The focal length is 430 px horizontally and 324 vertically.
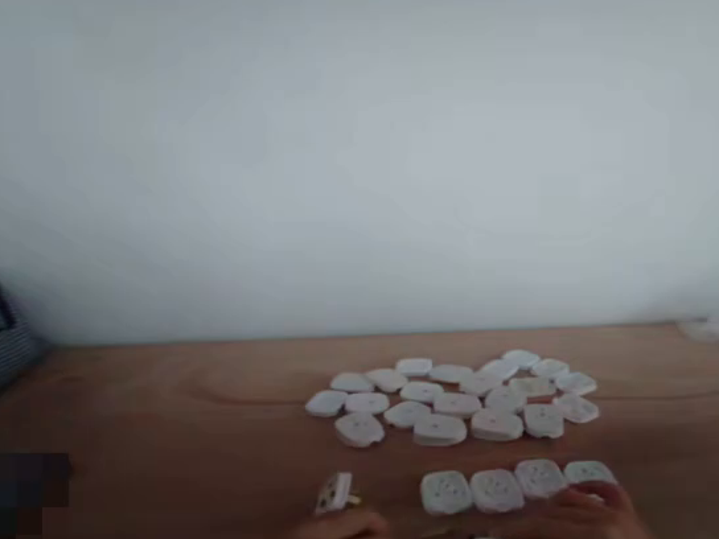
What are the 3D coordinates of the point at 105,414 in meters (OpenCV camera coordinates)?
(-0.277, 0.216, 0.515)

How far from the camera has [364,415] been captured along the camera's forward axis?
422 mm

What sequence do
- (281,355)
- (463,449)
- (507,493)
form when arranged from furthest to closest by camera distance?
(281,355)
(463,449)
(507,493)

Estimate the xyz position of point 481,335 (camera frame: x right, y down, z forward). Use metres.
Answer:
(0.182, 0.130, 0.618)

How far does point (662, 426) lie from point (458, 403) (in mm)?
206

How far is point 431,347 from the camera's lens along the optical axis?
57.9 centimetres

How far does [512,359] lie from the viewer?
51.4 cm

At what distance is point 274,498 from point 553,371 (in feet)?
1.133

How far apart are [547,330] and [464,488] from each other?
0.374m

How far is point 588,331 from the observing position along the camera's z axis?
59.4 cm

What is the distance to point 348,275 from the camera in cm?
69.3

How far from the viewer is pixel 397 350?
0.587 meters

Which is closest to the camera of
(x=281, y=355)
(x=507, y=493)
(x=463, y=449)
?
(x=507, y=493)

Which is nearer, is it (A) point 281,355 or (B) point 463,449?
(B) point 463,449

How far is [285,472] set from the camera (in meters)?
0.368

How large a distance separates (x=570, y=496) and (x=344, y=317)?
0.469m

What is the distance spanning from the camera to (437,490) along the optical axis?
315 mm

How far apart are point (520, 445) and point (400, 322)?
337 millimetres

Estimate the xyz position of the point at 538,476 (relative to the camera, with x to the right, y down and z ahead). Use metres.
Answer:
(0.145, 0.227, 0.309)

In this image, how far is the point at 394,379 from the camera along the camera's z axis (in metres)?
0.503

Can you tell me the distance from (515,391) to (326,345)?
29.2 centimetres
